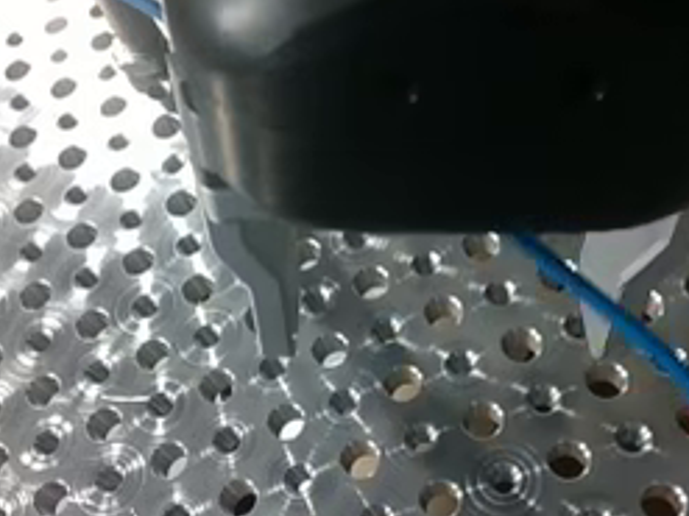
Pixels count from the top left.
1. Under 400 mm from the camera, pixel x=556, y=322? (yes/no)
Yes
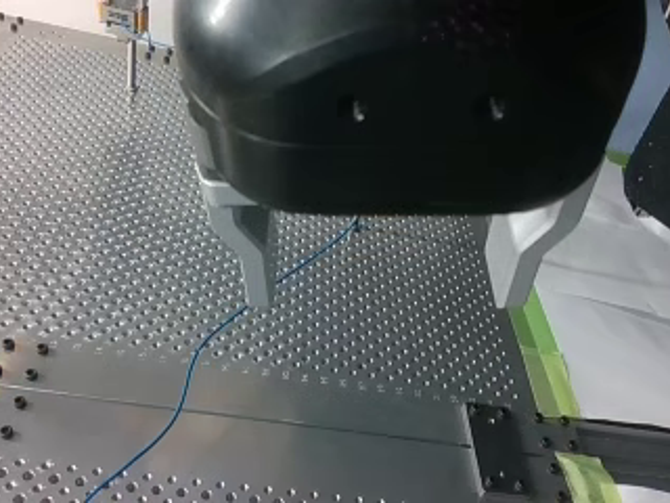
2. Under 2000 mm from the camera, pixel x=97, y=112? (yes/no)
Yes
